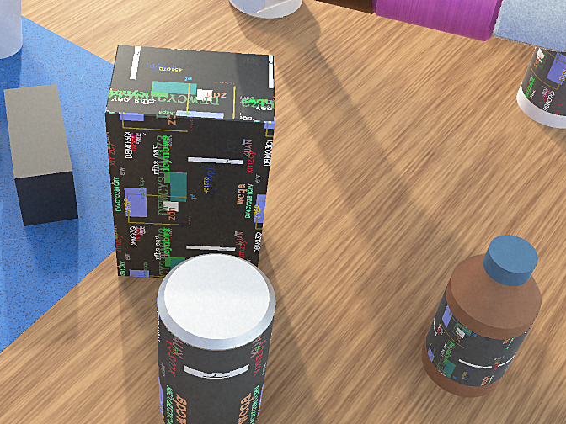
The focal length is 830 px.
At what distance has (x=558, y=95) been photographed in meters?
0.75

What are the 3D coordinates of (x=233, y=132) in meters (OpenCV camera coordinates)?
(-0.030, -0.049, 0.508)

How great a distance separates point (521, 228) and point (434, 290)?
108 millimetres

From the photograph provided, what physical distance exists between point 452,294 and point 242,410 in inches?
5.89

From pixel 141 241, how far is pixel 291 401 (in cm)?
15.2

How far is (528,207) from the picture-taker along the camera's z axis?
2.306 feet

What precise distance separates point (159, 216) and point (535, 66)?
1.292 feet

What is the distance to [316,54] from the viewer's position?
0.82 m

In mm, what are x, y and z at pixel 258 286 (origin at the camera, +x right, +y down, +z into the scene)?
(-14, 42, 466)

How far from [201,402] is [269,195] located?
0.24m

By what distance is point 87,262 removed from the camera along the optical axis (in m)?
0.62

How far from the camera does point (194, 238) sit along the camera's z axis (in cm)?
58.2

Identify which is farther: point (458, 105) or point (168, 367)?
point (458, 105)

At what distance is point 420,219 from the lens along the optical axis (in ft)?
2.23

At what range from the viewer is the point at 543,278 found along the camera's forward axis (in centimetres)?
65.1

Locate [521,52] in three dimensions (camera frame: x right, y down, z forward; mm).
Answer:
(245, -164, 854)

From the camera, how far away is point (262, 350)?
0.47m

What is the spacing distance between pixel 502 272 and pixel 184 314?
0.629 ft

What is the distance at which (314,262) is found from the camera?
640 mm
